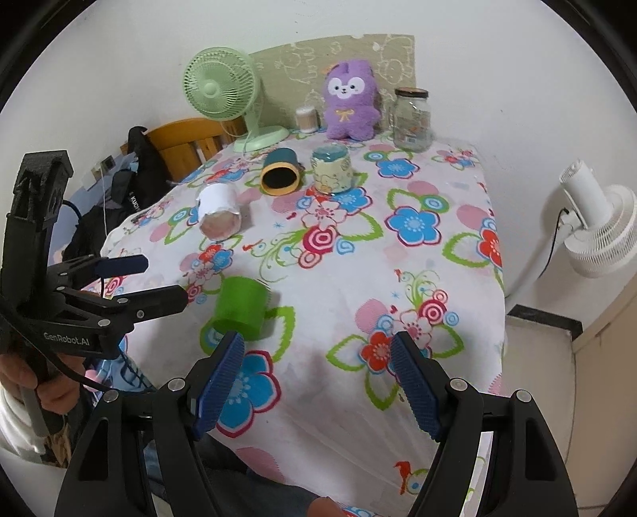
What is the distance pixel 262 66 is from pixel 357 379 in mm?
811

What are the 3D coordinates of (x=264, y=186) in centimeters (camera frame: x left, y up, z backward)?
(9.1, 14.7, -40.2)

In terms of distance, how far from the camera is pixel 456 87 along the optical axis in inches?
15.62

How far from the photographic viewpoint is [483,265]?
0.251m

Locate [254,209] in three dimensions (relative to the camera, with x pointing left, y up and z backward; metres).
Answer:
(0.104, 0.103, -0.393)

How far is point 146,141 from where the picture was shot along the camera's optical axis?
81.9 centimetres

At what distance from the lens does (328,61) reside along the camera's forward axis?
0.474 meters

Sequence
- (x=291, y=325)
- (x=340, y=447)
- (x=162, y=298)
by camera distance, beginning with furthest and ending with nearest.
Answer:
(x=291, y=325) > (x=340, y=447) > (x=162, y=298)

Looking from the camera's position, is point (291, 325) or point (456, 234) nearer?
point (291, 325)

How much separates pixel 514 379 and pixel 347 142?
1.090 meters

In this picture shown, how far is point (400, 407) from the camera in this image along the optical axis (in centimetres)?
17.4

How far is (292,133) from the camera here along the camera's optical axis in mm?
650

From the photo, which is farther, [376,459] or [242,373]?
[242,373]

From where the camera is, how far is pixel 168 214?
45.7 centimetres

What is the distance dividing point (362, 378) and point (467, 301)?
0.139 m

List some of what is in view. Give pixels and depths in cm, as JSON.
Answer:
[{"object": "flowered cloth", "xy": [358, 247], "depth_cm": 30.0}]

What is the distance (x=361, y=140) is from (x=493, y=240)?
1.321 ft

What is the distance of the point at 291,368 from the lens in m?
0.213
